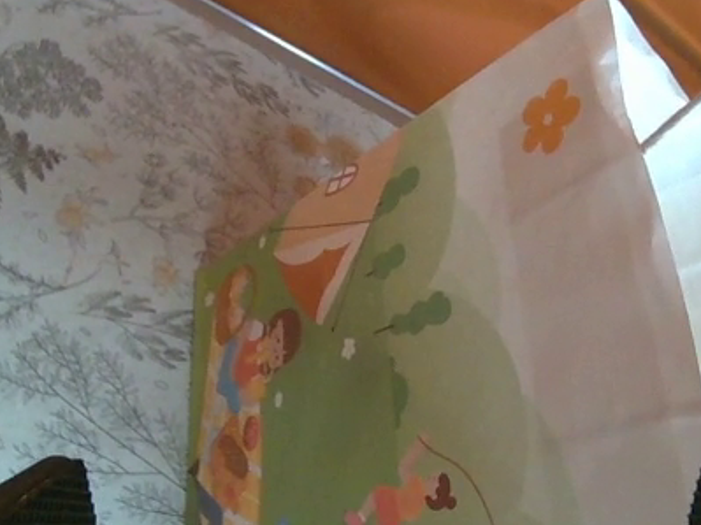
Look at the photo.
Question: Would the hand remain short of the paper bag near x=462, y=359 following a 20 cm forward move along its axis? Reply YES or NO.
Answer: NO.

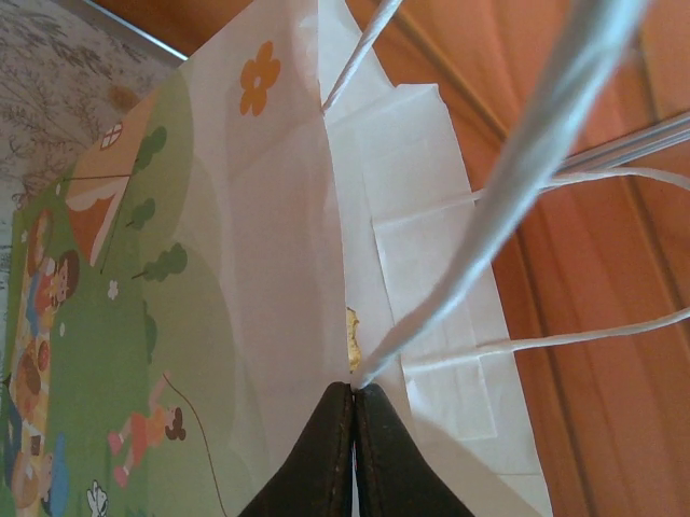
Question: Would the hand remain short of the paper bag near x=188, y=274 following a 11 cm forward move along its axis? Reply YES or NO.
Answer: NO.

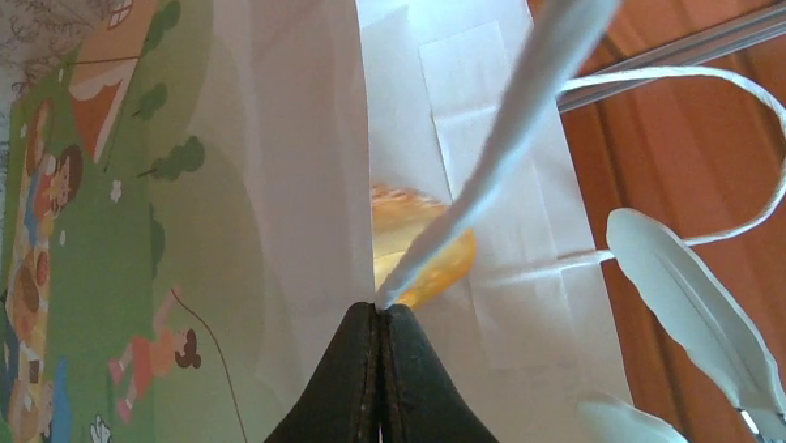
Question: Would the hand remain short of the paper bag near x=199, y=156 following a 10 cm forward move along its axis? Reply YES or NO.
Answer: NO.

